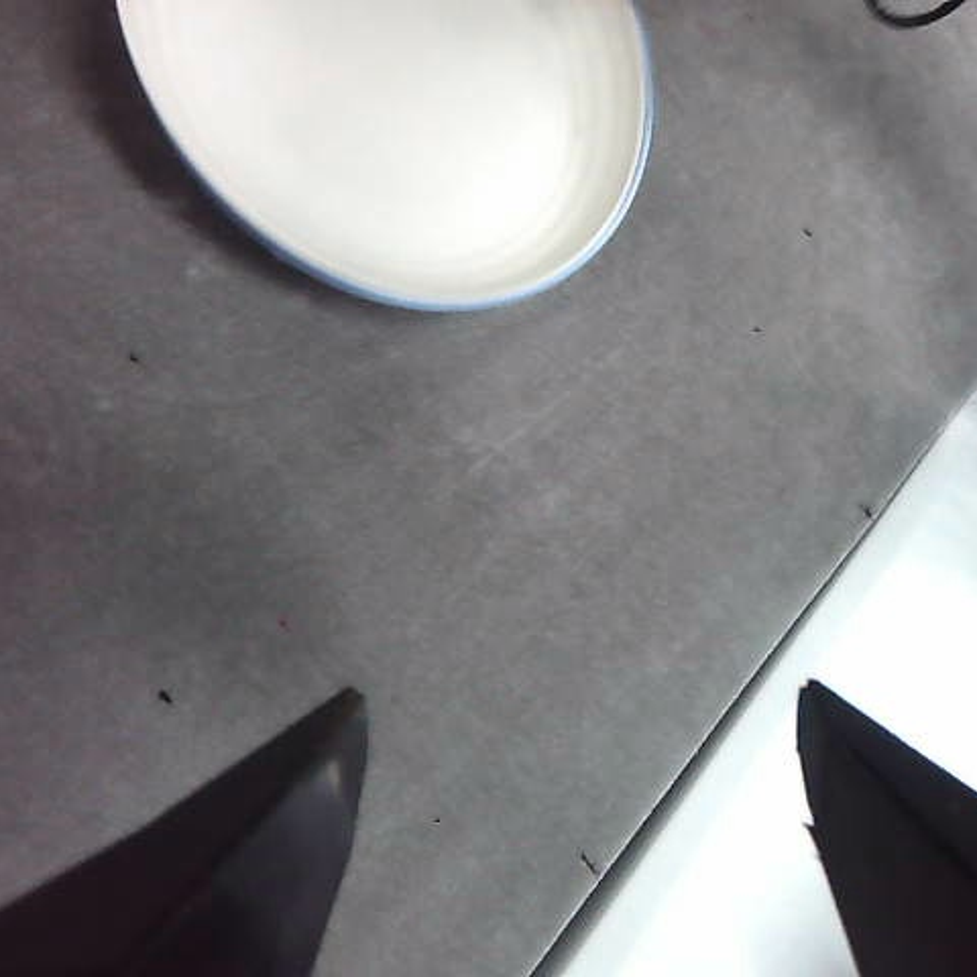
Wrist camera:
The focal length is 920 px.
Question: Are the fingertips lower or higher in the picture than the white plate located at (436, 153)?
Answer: lower

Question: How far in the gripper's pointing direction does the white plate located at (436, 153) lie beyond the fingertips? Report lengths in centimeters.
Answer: 33.5 cm

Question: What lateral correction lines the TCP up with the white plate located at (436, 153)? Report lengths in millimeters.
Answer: 67 mm to the left

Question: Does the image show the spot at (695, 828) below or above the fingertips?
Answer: below

